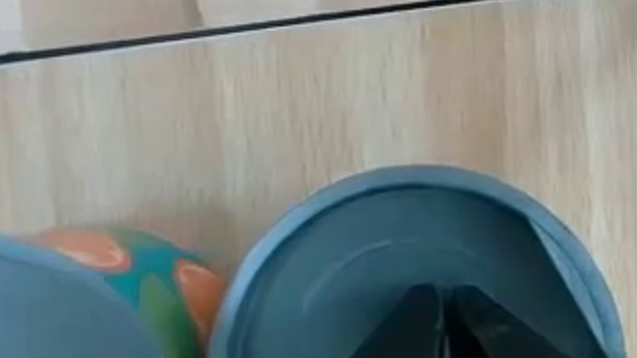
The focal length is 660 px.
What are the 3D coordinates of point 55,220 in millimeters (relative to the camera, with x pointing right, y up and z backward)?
(-60, -10, -161)

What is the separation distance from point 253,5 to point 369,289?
0.407ft

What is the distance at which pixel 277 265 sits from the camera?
0.346ft

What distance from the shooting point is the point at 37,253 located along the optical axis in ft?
0.339

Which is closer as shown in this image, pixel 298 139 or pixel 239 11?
pixel 298 139

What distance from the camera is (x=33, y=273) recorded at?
10.6cm

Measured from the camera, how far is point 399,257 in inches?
4.20

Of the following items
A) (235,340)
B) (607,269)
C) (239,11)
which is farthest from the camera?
(239,11)

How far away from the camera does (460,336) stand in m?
0.090

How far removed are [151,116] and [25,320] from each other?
0.214 feet

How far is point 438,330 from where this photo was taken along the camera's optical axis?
0.088 m

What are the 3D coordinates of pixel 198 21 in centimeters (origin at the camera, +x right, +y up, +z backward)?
(-3.5, 4.7, -20.7)

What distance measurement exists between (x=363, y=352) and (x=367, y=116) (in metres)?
0.086

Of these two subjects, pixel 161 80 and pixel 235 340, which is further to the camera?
pixel 161 80

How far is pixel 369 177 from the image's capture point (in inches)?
3.99

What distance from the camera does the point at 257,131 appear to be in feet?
0.523

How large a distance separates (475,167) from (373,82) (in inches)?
1.23

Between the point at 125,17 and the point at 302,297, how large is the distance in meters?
0.133

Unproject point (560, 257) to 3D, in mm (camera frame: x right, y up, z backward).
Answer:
(38, -12, -101)

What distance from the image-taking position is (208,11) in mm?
207

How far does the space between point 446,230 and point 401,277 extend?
0.034 ft

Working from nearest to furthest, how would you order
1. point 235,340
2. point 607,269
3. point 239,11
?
point 235,340 → point 607,269 → point 239,11

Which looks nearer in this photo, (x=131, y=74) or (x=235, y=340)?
(x=235, y=340)
